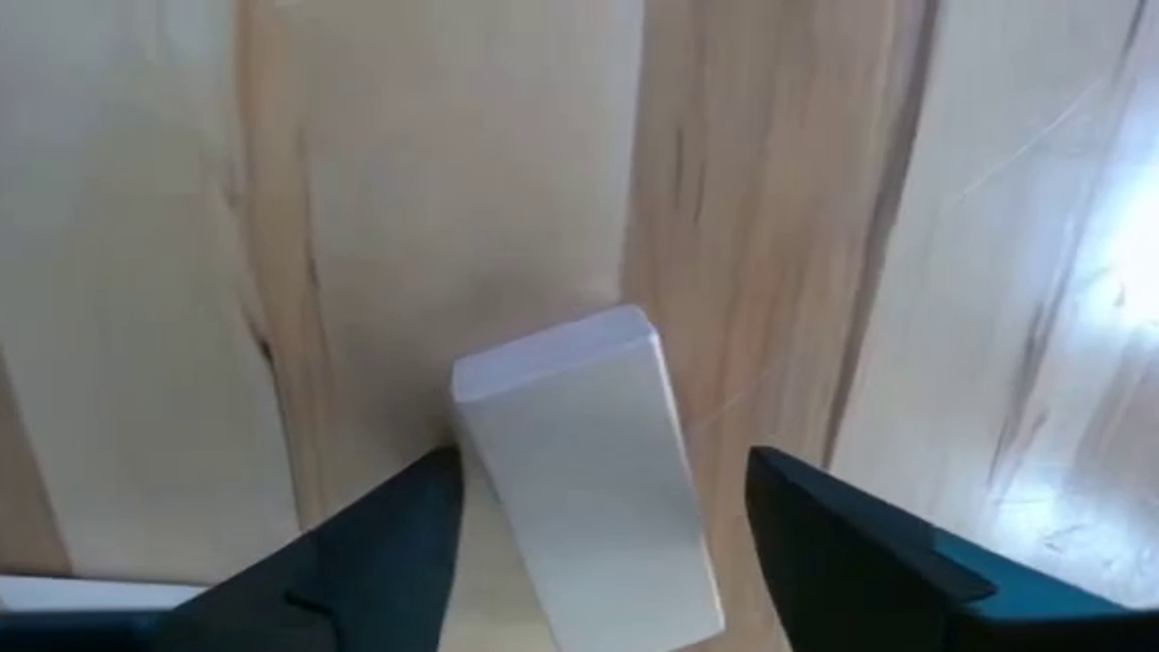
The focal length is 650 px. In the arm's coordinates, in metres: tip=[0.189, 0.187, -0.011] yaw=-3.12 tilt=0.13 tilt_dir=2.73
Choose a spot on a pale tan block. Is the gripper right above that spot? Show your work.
Pale tan block: pixel (590, 494)
Going straight down, the gripper lands at: (608, 475)
Offset right in the image: about -0.005 m
Offset up in the image: about 0.004 m
Image right, in the arm's axes = (cos(yaw), sin(yaw)) = (cos(-3.12), sin(-3.12)) = (-1.000, -0.022)
Image up, in the arm's axes = (-sin(yaw), cos(yaw)) = (0.022, -1.000)
Move = offset right * image right + offset up * image up = -0.005 * (-1.000, -0.022) + 0.004 * (0.022, -1.000) = (0.005, -0.004) m
Target = tip + move = (0.189, 0.187) + (0.005, -0.004) = (0.194, 0.183) m
Distance to move = sqrt(0.005^2 + (-0.004)^2) = 0.006 m
Lined up (within 0.02 m)? 0.006 < 0.02, so yes
